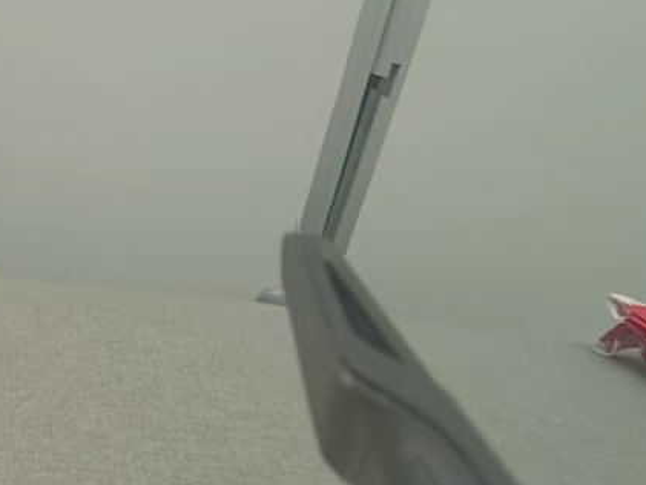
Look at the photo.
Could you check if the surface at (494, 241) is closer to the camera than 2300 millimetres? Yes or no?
yes
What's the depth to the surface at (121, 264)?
around 784 millimetres
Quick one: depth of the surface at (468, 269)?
around 938 millimetres
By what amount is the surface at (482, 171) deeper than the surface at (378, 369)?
around 801 millimetres
